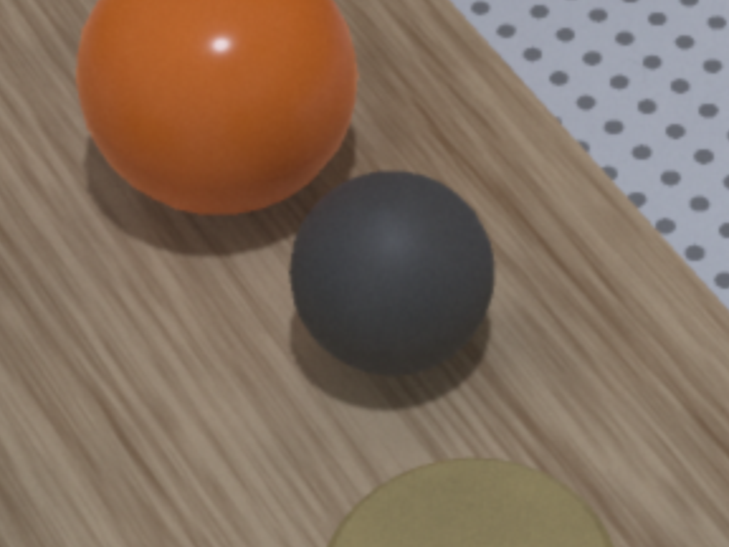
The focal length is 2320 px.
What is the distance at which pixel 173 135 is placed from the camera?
65.2 cm

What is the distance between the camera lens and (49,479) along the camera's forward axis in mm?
647

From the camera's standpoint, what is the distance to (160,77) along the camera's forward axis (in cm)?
64.9

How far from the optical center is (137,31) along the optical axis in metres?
0.65

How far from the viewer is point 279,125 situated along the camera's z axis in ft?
2.15

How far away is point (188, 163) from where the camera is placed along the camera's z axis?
657 mm
